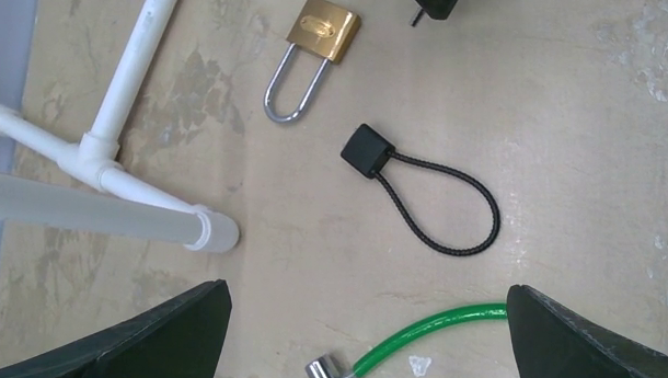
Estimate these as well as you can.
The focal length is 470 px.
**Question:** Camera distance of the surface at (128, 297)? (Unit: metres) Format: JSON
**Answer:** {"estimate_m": 0.489}

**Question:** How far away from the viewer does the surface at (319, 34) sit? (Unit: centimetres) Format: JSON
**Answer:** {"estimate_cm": 42.2}

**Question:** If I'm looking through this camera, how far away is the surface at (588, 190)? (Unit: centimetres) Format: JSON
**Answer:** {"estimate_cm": 31.0}

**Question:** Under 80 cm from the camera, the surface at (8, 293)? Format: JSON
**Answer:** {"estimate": true}

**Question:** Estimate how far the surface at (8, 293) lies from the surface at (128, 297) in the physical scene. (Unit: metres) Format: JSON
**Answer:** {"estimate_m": 0.189}

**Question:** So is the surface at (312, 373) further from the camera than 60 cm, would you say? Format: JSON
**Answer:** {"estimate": false}

